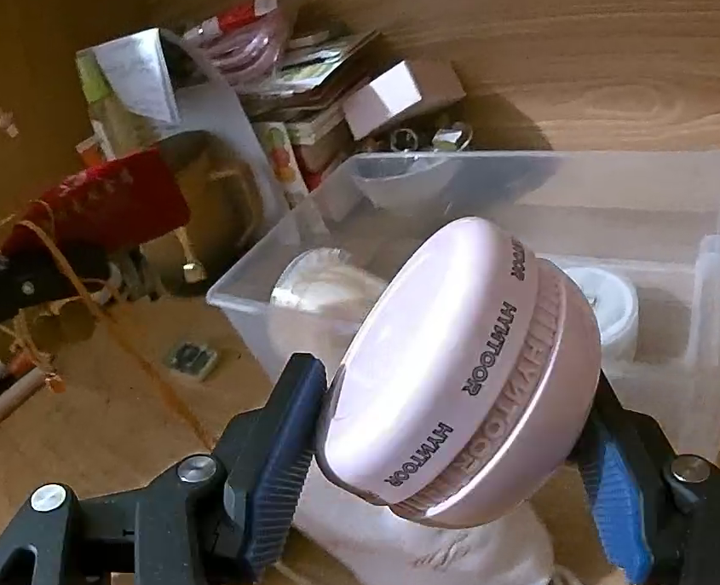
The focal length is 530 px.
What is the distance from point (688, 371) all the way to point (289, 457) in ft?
0.43

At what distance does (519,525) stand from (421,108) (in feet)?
1.02

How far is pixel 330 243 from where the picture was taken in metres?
0.36

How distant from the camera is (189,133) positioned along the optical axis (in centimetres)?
41.8

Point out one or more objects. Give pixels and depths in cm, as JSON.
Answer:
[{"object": "white cloth drawstring bag", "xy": [474, 558], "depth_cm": 15.3}]

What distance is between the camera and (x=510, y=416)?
80mm

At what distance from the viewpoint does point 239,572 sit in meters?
0.07

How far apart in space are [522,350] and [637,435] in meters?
0.03

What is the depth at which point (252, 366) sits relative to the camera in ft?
1.13

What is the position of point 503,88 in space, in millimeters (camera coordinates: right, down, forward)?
(114, -165, 394)

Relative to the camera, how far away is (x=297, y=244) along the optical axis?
334 mm

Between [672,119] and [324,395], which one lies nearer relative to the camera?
[324,395]

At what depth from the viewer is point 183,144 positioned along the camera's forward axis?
0.40 m

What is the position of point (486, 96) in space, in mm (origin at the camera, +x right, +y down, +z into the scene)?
(102, -161, 405)

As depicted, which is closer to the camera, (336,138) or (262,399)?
(262,399)

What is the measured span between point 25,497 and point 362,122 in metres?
0.39

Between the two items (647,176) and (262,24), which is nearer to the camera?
(647,176)

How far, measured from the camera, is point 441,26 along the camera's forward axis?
384 mm
